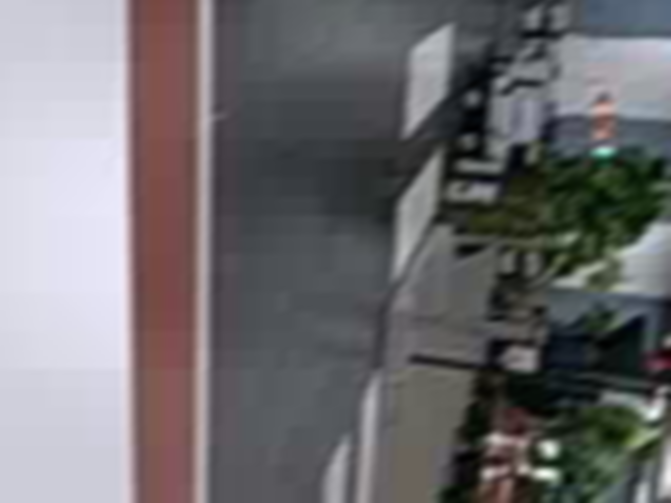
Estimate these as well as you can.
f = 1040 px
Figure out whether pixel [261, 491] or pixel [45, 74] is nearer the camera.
pixel [45, 74]
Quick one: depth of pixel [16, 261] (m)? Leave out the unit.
0.33
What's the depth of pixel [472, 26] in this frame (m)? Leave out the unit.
9.14
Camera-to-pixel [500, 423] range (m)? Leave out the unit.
14.26
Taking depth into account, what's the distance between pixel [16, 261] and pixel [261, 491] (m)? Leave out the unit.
3.92
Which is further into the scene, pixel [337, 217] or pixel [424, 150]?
pixel [424, 150]
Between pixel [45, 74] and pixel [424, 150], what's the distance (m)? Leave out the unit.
7.18
